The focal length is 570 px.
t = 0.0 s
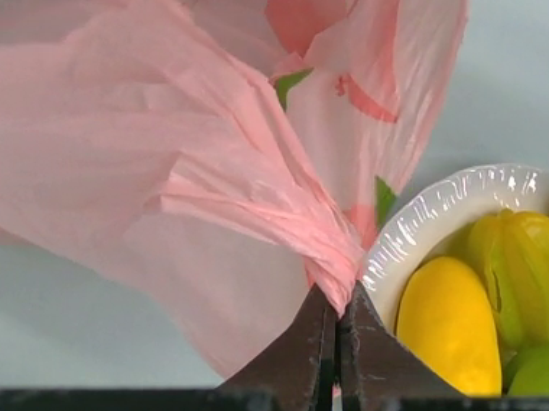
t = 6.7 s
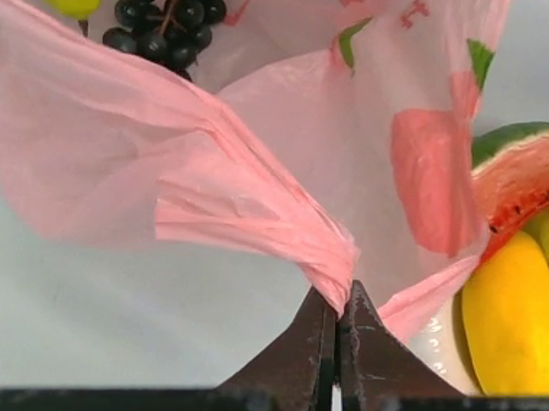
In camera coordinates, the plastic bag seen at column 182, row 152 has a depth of 0.16 m.
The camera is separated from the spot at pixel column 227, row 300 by 0.36 m.
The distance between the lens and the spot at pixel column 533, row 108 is 0.36 m.
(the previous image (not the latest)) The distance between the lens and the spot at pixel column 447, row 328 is 0.28 m.
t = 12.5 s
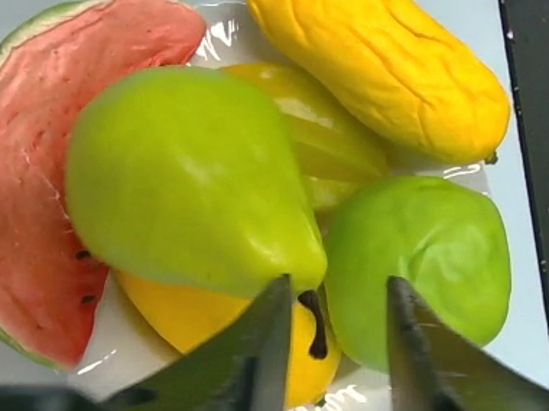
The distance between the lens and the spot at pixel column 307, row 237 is 0.15 m.
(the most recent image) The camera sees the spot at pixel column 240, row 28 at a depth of 0.24 m.
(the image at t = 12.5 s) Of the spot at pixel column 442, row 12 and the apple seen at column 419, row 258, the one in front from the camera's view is the apple seen at column 419, row 258.
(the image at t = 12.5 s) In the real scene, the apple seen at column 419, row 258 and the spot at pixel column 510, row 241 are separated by 0.14 m, point to point.
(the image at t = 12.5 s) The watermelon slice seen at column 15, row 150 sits 0.18 m from the camera.
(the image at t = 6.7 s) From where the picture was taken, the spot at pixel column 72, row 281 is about 0.37 m away.
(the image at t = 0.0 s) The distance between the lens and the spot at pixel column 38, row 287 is 0.33 m.
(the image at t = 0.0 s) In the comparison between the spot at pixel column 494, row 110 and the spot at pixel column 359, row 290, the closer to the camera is the spot at pixel column 359, row 290.
